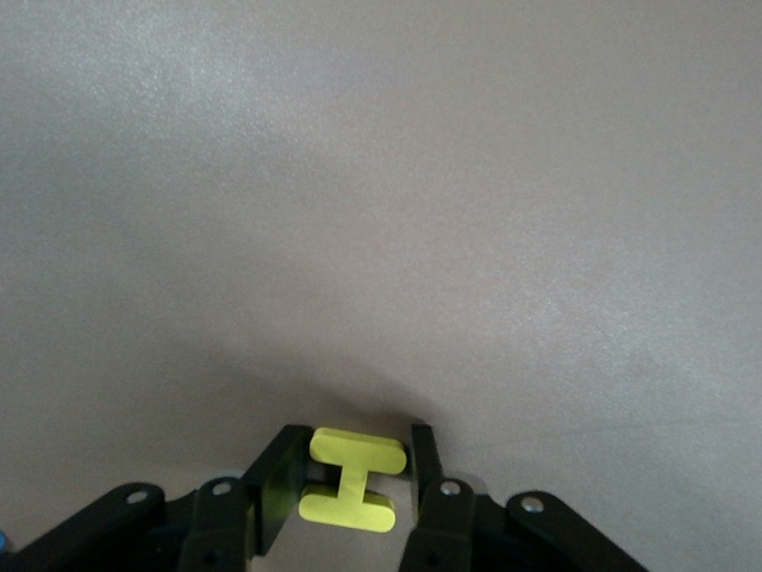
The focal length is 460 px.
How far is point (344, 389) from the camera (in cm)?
15.1
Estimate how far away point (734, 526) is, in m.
0.159
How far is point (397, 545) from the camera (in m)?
0.156
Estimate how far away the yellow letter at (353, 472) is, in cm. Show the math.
True size ≈ 2.8 cm
Opposite edges: (344, 525), (361, 434)
Apparent size = √((361 − 344)² + (525 − 434)²) = 93 px
Distance from the camera = focal length × true size ÷ apparent size = 460 × 2.8 ÷ 93 = 13.8 cm
